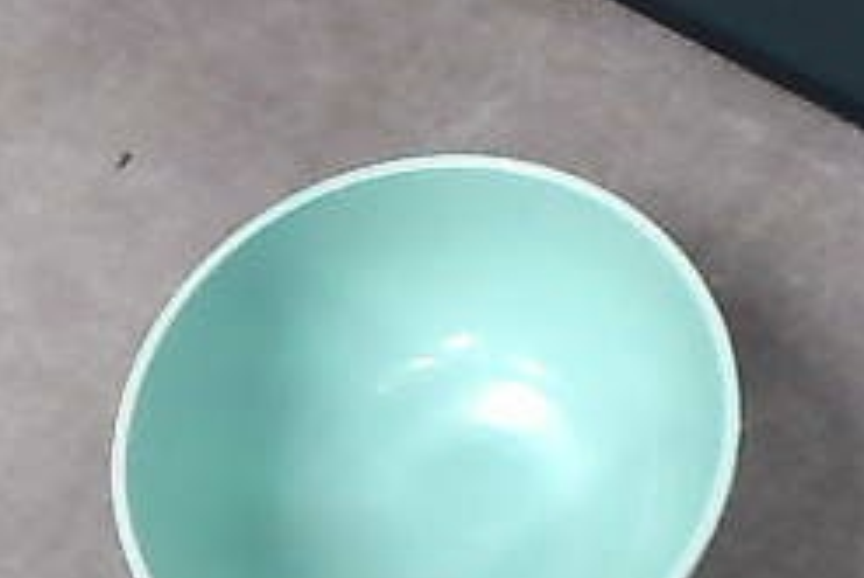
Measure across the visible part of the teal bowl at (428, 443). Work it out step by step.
True span ≈ 11.6 cm
Edges: (113, 444), (736, 444)
Apparent span = 736 − 113 = 623 px
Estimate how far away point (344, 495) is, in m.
0.35
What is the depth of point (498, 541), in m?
0.34
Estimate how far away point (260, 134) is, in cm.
40.8
